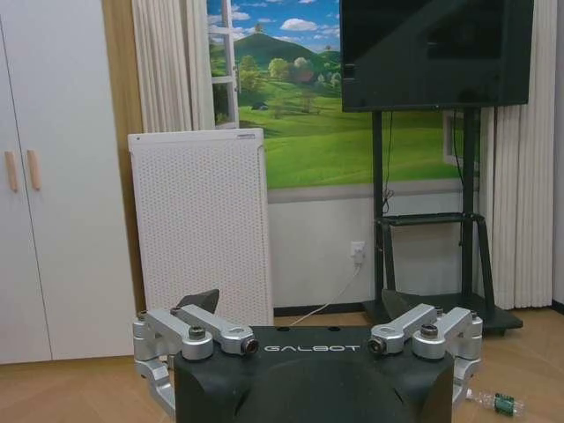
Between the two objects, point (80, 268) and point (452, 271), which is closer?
point (80, 268)

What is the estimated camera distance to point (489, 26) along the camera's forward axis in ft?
5.501

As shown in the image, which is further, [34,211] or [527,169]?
[527,169]

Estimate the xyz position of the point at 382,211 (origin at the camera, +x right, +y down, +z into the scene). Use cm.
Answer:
(53.9, -3.3, 189.7)

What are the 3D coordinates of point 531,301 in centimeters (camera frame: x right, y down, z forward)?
(143.0, 48.7, 198.3)

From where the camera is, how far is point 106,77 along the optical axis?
1.424 metres

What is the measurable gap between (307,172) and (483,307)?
47.69 inches

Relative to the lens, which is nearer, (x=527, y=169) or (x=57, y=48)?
(x=57, y=48)

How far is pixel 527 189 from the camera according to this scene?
1.900 metres

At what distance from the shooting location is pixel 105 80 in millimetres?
1425

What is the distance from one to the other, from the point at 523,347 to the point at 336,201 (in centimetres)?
116.3

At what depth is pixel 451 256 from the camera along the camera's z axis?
2098mm

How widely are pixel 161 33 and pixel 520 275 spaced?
233.5 cm

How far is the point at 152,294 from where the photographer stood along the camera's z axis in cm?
152.3

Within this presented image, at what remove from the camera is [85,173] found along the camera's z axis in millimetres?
1471

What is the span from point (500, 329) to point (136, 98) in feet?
6.902

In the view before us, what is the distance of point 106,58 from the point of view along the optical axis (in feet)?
4.643
